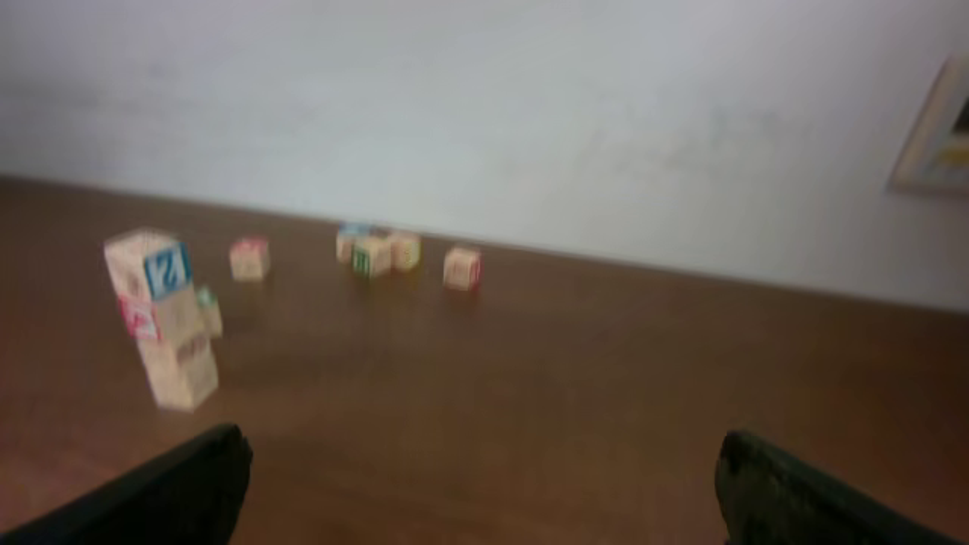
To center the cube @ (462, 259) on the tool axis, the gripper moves 0.9 inches to the left and 5.4 inches down.
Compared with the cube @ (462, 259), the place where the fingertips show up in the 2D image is lower.
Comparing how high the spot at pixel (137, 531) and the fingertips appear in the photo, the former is lower.
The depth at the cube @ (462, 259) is 20.7 inches.
